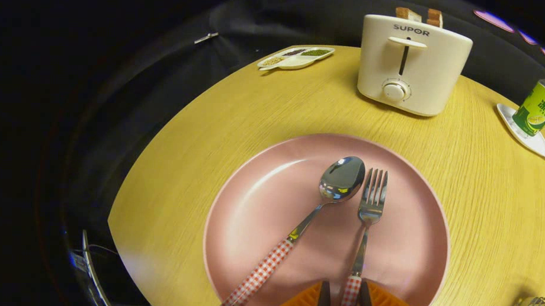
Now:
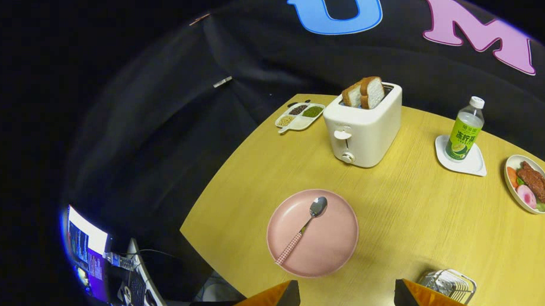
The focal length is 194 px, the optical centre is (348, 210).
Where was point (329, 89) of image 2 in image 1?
[340, 40]
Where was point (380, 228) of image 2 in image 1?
[468, 229]
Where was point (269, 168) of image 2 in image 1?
[236, 112]
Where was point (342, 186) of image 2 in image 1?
[381, 141]
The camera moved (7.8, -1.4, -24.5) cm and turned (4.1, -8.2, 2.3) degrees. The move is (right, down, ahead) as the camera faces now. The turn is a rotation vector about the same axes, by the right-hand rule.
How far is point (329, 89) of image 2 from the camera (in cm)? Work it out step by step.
Match in image 1: (340, 40)
Lens distortion: too large to triangulate
Depth: about 63.8 cm
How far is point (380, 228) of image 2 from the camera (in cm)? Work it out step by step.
Match in image 1: (468, 229)
Lens distortion: too large to triangulate
Depth: about 39.2 cm
